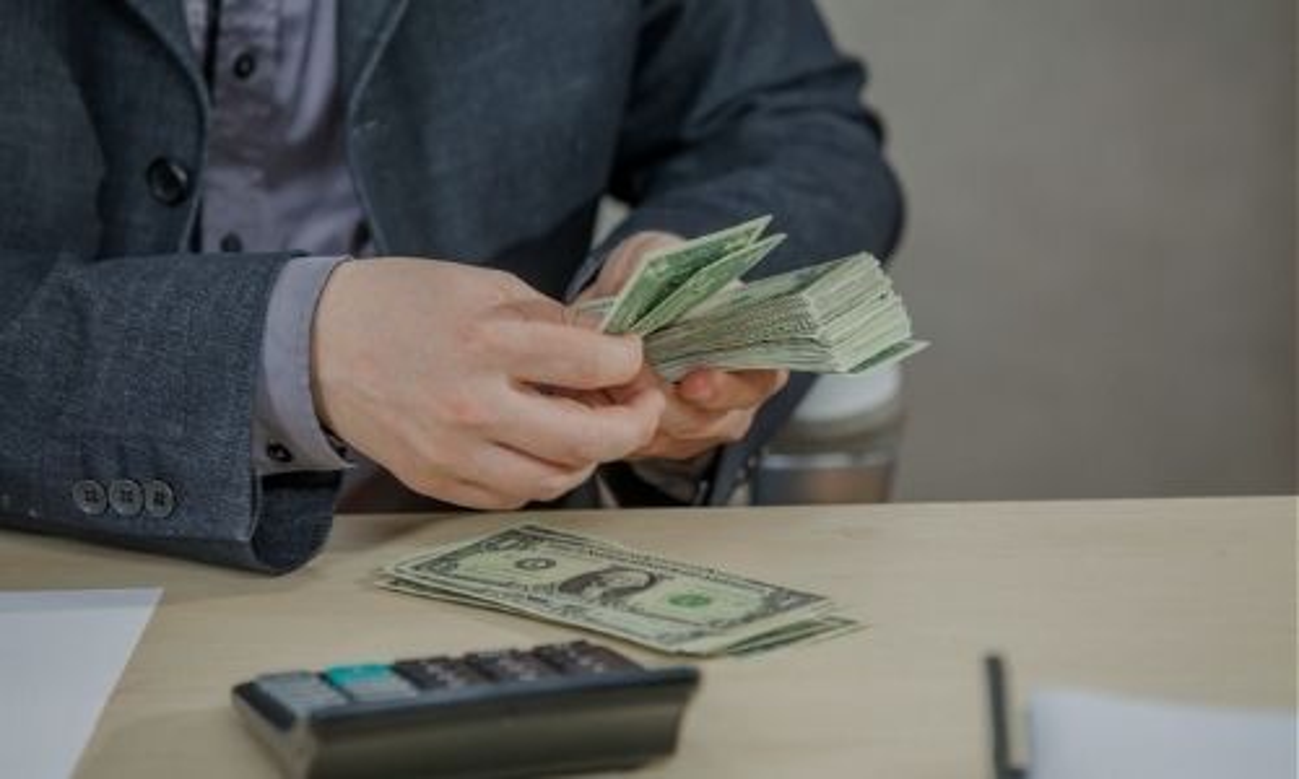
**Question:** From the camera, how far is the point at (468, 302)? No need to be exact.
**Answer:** ~1039 millimeters

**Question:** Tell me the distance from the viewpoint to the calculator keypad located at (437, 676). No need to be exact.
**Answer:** ~870 millimeters

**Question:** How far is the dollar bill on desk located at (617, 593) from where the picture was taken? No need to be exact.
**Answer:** ~1006 millimeters

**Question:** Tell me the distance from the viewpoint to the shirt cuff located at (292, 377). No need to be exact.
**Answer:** ~1071 millimeters

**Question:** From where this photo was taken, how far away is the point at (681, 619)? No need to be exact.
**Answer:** ~979 millimeters

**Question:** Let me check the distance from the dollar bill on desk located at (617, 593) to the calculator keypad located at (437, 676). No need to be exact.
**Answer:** ~146 millimeters

